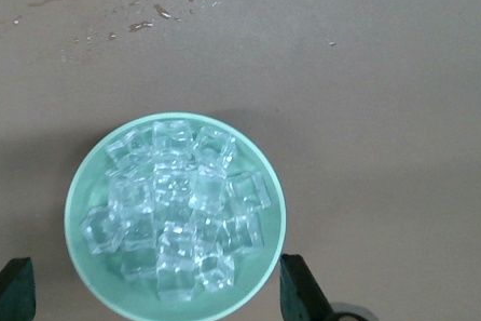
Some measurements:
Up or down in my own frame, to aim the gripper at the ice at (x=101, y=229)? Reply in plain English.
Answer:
You'd move down.
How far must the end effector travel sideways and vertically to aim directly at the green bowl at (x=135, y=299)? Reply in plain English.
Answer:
Shift 2.0 cm left and 7.5 cm down.
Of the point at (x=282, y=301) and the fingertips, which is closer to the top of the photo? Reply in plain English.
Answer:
The fingertips are closer to the top edge than the point at (x=282, y=301).
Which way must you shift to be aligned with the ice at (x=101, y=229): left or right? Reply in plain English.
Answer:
I'm going with left.
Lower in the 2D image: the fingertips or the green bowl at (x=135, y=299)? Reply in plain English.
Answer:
The green bowl at (x=135, y=299) is lower in the 2D image.
